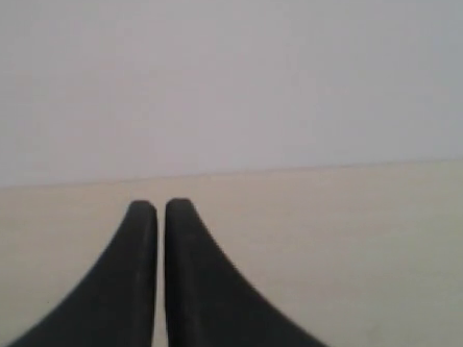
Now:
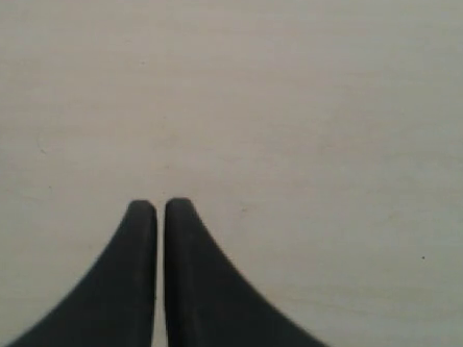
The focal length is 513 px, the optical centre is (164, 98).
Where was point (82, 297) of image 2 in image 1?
on the gripper
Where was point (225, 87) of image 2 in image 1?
hidden
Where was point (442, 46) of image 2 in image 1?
[462, 236]
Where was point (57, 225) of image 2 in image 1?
out of view
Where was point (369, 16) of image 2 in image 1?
[385, 209]
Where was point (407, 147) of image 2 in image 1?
out of view
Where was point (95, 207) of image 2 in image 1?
out of view
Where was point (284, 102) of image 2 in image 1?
[315, 314]
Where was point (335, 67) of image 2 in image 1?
[360, 268]
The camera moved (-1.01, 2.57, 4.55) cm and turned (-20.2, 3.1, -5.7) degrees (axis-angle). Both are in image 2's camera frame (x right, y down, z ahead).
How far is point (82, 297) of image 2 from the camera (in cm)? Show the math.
In image 1: it moves with the camera, so can't triangulate
Estimated depth ≈ 7.6 cm
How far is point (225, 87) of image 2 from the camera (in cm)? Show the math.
In image 1: hidden, so can't triangulate
Estimated depth ≈ 45.3 cm
